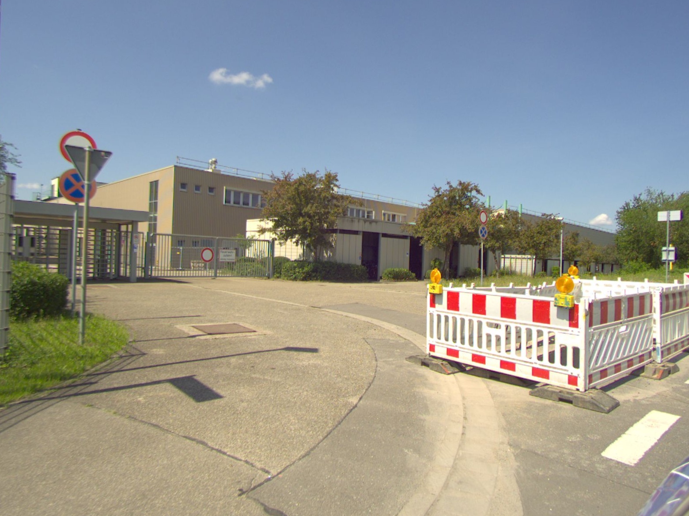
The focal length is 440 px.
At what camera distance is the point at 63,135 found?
24.7 ft

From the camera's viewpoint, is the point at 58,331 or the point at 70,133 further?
the point at 70,133

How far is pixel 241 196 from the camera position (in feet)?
173

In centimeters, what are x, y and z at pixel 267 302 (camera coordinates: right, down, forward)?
(-212, 118, 1212)

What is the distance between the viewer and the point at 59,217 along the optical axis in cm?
1830

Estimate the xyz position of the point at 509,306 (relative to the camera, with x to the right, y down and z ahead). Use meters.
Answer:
(2.00, 0.57, 5.39)

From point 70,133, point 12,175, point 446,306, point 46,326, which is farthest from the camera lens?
point 70,133

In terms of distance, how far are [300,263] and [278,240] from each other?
20.5 feet

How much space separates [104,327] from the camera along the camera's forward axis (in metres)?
6.89

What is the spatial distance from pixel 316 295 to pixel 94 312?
23.8ft

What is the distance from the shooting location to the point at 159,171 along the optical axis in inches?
1587

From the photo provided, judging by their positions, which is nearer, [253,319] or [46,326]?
[46,326]

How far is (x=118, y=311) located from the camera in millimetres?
9148

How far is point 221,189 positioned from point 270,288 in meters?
27.2

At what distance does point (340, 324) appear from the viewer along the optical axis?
349 inches

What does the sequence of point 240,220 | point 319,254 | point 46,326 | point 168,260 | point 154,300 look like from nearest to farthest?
point 46,326 < point 154,300 < point 168,260 < point 319,254 < point 240,220

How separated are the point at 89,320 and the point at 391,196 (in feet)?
182

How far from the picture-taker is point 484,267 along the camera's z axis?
1414 inches

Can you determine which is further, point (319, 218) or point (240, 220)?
point (240, 220)

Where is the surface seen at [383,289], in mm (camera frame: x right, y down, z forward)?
(1621, 1266, 18283)

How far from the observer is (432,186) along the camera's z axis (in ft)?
81.6

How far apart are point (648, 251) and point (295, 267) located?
31.8 metres

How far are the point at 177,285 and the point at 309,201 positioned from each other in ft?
27.2
